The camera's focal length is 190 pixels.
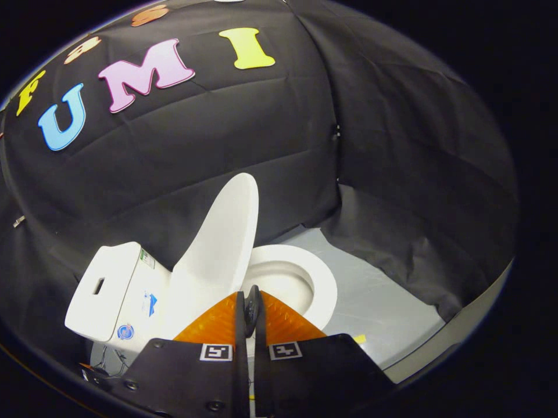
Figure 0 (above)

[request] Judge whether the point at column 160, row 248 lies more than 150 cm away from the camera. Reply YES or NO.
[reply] NO
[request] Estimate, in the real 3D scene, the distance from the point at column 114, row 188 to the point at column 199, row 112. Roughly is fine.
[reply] Estimated: 57 cm.
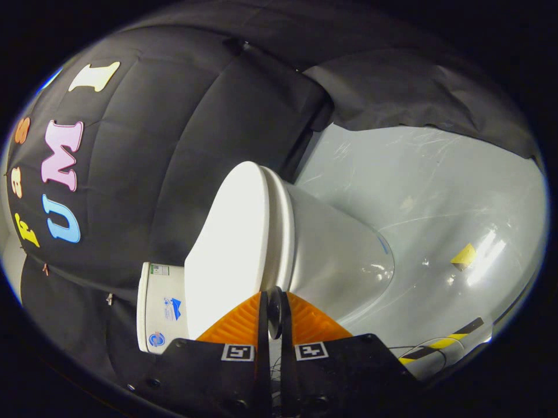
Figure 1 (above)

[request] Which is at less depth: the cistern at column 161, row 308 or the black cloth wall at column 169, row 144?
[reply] The cistern is in front.
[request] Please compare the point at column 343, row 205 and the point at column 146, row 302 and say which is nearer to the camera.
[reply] The point at column 146, row 302 is closest.
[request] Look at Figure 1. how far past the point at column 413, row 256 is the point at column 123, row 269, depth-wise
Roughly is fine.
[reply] Something like 42 cm.
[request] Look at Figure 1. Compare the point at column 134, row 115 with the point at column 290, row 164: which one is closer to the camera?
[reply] Going with the point at column 134, row 115.
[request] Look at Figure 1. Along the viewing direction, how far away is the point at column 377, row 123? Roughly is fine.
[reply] Looks like 63 cm.
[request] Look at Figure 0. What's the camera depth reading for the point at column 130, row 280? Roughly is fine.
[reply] Approximately 34 cm.
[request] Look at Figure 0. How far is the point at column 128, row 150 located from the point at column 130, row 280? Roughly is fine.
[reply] Roughly 61 cm in a straight line.
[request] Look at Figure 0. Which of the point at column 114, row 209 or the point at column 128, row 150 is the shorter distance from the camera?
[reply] It looks like the point at column 128, row 150 is nearer.
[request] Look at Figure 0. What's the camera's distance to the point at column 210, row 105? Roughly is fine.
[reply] Roughly 60 cm from the viewpoint.
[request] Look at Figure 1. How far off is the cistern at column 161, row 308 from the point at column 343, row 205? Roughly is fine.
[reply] Around 76 cm.
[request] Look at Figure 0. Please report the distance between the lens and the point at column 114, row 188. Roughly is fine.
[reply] It's 61 cm away.
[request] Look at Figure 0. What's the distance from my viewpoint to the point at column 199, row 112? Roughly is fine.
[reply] Depth: 60 cm.
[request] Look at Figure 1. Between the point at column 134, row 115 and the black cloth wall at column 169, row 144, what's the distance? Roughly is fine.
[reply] My estimate is 24 cm.
